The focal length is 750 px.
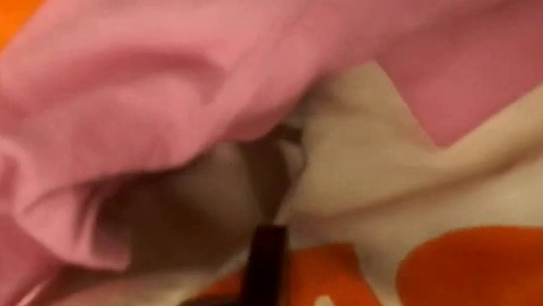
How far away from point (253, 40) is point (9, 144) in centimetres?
4.5

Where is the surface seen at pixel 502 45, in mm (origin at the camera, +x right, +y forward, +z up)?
(45, 143, 21)

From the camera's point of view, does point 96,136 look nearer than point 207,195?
Yes

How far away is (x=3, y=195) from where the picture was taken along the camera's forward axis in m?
0.13

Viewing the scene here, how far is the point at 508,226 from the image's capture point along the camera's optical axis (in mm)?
158

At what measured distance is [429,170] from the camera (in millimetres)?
160

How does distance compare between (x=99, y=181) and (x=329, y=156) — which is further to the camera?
(x=329, y=156)

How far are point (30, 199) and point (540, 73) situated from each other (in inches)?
3.83

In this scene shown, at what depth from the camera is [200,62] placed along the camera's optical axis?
13.0 centimetres

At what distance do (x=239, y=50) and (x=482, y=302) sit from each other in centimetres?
7.9

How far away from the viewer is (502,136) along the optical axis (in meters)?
0.15

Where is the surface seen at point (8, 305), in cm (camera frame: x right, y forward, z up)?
(-4.9, 14.3, -2.8)

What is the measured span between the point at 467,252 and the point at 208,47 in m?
0.07

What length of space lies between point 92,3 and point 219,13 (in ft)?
0.07

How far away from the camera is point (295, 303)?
0.16m

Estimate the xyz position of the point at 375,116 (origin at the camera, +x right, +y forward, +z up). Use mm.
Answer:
(22, 159, 8)

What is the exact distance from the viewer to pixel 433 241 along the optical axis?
16.2cm

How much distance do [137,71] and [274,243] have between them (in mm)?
44

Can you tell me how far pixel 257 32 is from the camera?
12.7 cm

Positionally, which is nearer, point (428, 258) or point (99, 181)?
point (99, 181)

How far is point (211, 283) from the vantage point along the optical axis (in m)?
0.16
